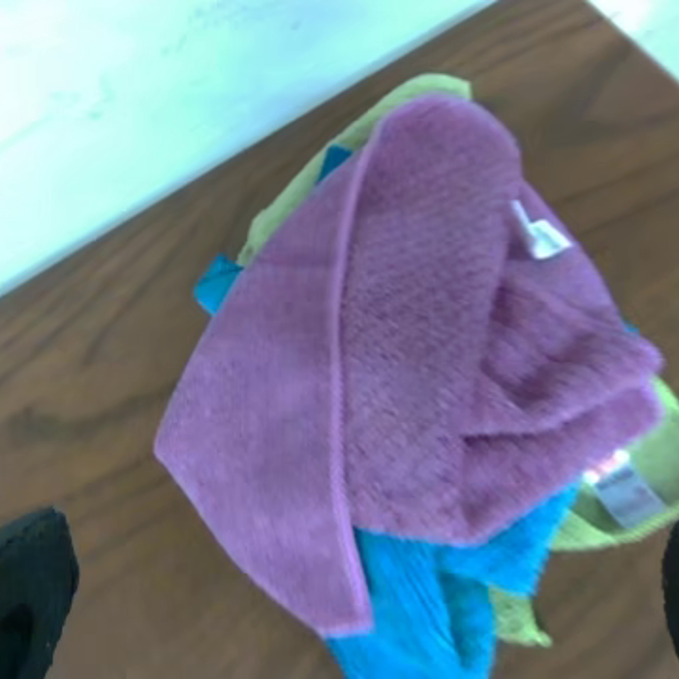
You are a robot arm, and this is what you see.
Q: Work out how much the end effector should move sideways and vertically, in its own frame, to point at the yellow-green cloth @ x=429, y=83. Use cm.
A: 3.3 cm to the right, 5.9 cm up
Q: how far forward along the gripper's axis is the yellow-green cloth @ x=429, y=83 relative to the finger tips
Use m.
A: ~0.277 m
